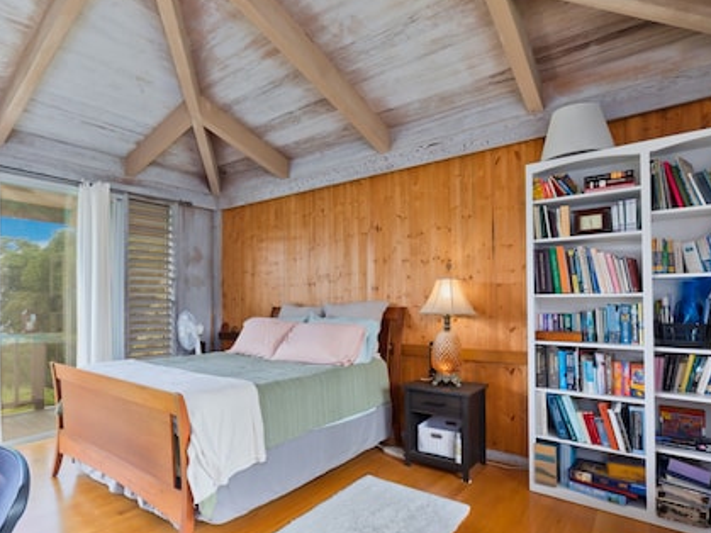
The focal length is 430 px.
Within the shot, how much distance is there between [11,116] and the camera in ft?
9.78

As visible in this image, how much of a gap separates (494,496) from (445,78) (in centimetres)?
283

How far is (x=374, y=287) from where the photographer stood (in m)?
3.98

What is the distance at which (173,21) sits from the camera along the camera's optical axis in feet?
9.24

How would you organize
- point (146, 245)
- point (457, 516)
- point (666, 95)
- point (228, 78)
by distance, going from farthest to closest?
point (146, 245) > point (228, 78) > point (666, 95) > point (457, 516)

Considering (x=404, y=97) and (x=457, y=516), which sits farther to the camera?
(x=404, y=97)

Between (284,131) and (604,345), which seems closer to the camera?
(604,345)

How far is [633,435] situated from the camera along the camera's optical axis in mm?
2654

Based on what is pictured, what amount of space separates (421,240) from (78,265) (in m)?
3.10

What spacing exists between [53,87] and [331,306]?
112 inches

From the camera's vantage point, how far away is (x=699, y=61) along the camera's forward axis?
2823 millimetres

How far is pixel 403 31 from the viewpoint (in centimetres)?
300

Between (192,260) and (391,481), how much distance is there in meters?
3.26

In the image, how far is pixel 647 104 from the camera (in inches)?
116

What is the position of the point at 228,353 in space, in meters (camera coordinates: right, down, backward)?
(-1.14, 0.78, -3.69)

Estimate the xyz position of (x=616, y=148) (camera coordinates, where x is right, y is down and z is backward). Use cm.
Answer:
(144, -65, -273)

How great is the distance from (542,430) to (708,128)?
6.41 ft

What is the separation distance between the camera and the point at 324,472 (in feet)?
9.67

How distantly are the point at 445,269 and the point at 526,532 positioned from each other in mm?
1881

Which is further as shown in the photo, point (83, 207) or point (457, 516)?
point (83, 207)

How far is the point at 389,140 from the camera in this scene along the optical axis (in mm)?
3877

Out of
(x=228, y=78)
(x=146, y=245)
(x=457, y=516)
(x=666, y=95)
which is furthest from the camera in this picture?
(x=146, y=245)

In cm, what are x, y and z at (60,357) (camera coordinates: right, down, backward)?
(-299, 92, -397)
